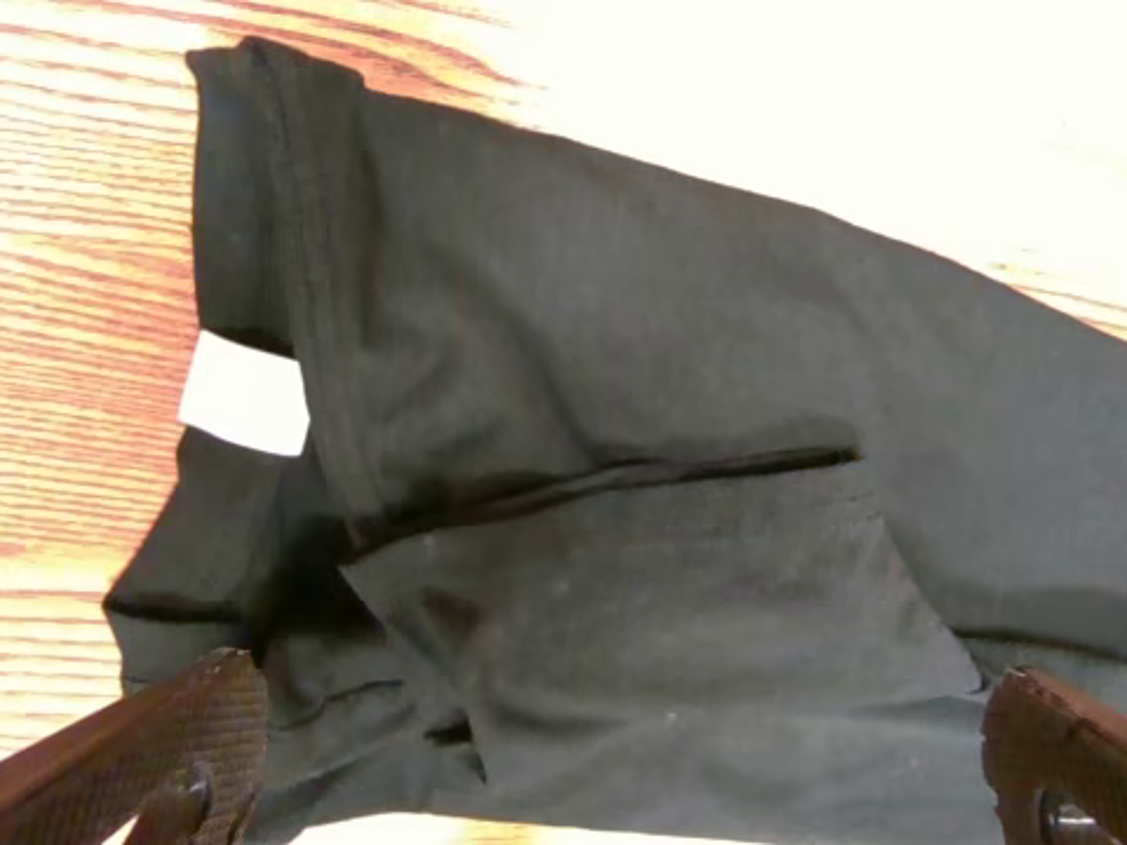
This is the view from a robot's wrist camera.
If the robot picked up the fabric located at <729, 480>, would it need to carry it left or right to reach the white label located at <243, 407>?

left

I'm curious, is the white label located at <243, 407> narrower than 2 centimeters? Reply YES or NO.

NO.

